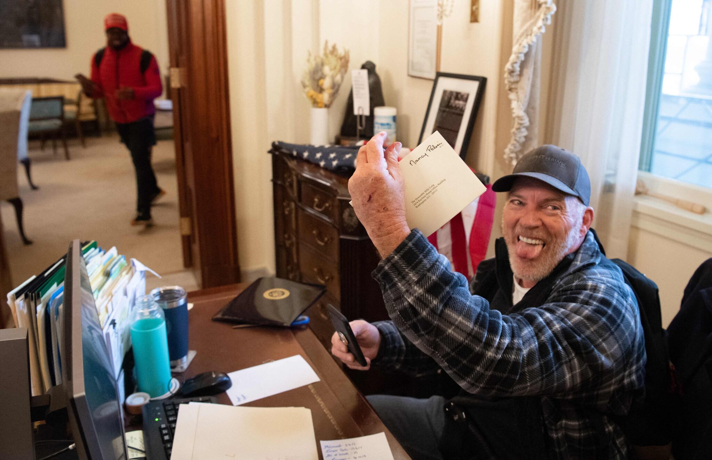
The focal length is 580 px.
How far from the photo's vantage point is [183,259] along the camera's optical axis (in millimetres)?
3922

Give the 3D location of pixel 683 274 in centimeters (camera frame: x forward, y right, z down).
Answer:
(183, 103, 14)

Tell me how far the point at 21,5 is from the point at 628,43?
8.28 metres

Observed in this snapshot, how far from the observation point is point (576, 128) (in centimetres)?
203

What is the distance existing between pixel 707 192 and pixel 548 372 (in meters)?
1.14

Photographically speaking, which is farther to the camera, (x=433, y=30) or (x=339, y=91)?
(x=339, y=91)

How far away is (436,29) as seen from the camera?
8.38 feet

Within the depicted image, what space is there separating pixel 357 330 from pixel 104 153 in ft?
23.2

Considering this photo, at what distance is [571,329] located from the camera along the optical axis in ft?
3.56

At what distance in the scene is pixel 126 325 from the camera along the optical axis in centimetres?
125

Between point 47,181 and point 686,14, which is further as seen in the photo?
point 47,181

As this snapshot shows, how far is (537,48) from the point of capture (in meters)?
1.98

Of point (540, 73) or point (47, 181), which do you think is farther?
point (47, 181)

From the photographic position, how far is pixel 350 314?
2.33m

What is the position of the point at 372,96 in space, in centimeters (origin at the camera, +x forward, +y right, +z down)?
(290, 8, -67)

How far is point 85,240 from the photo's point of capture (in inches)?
169

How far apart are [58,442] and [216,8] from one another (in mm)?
2467

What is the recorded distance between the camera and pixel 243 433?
3.51ft

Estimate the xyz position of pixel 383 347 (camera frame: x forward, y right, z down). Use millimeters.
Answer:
(1406, 68, 285)

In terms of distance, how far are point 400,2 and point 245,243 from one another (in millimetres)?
1616

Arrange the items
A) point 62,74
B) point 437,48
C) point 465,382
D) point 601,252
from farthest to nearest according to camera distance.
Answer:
point 62,74 > point 437,48 > point 601,252 > point 465,382

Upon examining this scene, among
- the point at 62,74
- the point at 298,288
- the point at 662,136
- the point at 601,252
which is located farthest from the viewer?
the point at 62,74

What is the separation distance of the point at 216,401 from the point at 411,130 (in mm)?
2018
